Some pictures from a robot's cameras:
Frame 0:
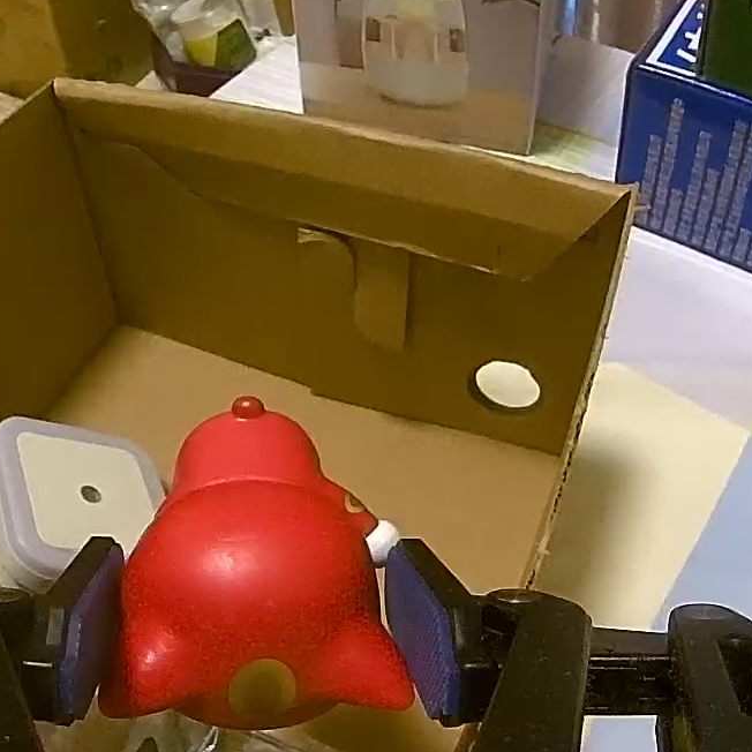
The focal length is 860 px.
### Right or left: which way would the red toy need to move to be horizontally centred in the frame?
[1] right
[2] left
[1] right

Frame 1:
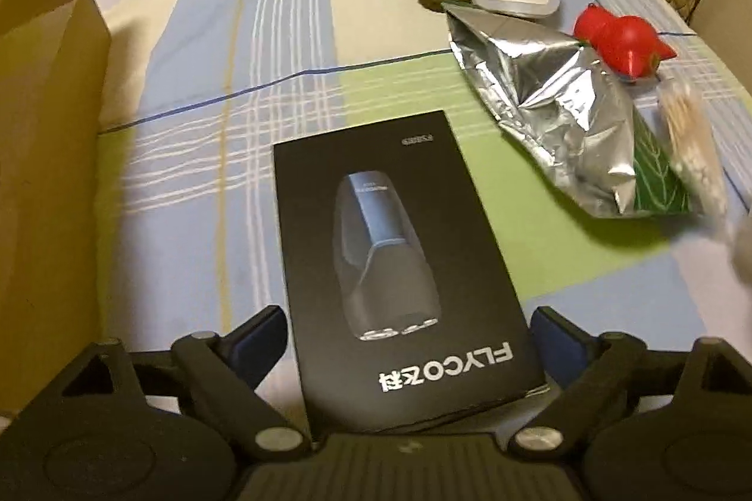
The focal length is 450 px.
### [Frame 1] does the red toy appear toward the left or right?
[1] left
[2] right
[2] right

